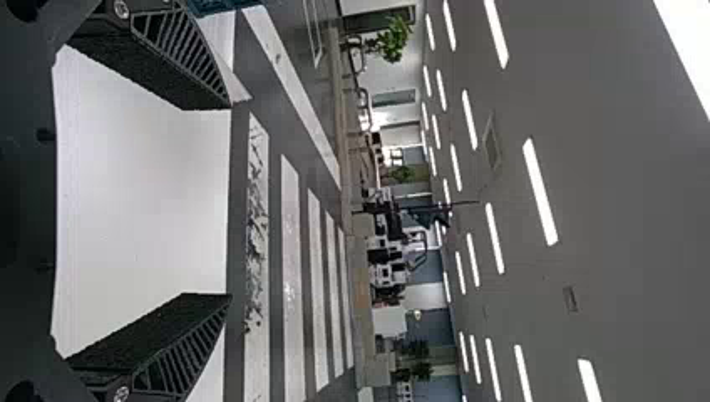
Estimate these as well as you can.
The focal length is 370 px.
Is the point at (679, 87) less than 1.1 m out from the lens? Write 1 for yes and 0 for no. 0
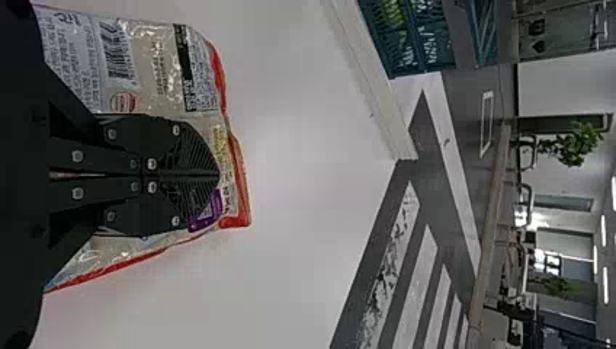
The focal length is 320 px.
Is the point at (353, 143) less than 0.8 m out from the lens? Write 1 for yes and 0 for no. 1
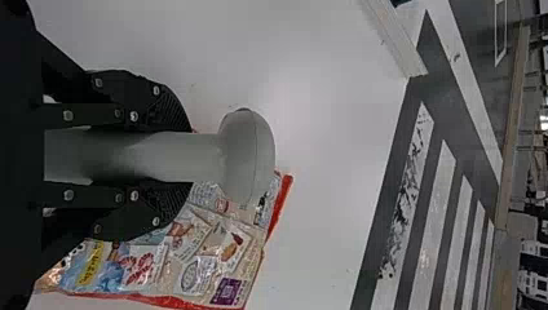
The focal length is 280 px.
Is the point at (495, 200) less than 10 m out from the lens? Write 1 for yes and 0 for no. 1
